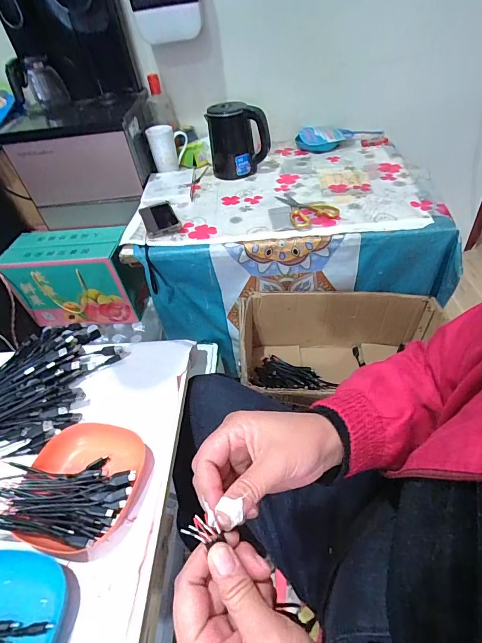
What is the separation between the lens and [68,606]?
1.152 feet

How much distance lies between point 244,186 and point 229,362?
489 mm

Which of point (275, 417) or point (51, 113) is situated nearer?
point (275, 417)

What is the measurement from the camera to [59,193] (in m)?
0.96

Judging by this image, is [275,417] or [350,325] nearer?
[275,417]

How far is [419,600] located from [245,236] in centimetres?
66.4

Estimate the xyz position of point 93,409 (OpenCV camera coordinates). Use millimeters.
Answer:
(-214, 128, 520)

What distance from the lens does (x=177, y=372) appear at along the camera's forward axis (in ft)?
1.77

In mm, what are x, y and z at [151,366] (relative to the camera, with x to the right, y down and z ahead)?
(-141, 71, 562)

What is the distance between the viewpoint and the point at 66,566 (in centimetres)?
37.3

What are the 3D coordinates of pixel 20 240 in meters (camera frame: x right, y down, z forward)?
(-0.621, -0.230, 1.012)

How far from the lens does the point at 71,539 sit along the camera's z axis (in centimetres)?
36.8

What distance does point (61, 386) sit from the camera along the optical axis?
0.54 metres

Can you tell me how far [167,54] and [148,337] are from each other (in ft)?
2.55

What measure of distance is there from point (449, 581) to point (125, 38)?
48.78 inches

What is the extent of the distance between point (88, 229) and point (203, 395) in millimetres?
725

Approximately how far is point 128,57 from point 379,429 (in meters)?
1.14

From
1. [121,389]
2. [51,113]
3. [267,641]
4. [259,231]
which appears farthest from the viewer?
[51,113]

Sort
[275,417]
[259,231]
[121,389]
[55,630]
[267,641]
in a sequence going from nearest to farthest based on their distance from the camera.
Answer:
[267,641]
[275,417]
[55,630]
[121,389]
[259,231]

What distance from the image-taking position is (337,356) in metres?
0.91

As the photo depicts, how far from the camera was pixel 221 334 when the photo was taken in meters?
0.95

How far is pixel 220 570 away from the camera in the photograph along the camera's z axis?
0.730ft

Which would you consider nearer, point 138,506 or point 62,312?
point 138,506
